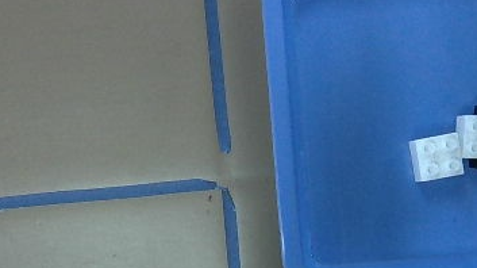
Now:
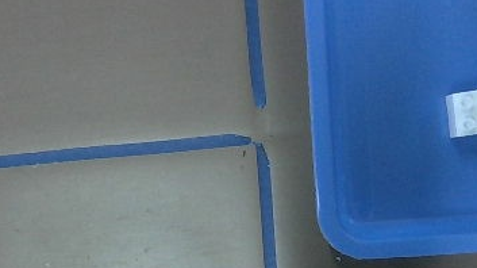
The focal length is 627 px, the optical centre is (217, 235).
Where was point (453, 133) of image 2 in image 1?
[417, 177]
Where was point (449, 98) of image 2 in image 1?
[412, 143]
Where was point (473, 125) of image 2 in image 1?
[437, 169]
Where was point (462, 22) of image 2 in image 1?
[423, 70]
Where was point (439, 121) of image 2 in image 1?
[404, 166]
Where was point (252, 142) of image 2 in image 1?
[217, 187]
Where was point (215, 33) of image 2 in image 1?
[181, 79]
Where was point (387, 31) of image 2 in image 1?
[349, 78]
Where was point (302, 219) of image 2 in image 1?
[268, 263]
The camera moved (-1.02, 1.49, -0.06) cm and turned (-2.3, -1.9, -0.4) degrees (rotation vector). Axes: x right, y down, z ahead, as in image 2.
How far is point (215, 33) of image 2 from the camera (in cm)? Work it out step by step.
Same point in image 1: (181, 79)
Lens distortion: small
Without the rotation = (181, 79) rotated by (2.3, 1.9, 0.4) degrees = (203, 52)
Shift in y = 52 - 33 = 19 px
Pixels from centre = 52 - 235 = -183 px
Depth = (focal length * move down - pixels from centre * move ahead) / shift = (627 * 1.49 - (-183) * (-0.06)) / 19 = (934.23 - 10.98) / 19 = 923.25 / 19 = 48.6 cm
